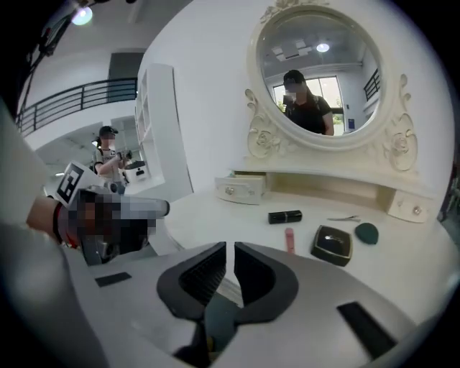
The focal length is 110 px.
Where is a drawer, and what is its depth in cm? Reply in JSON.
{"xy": [246, 190], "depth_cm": 30.3}
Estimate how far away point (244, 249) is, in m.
0.089
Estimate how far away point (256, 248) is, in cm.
8.9
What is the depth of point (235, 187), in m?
0.320
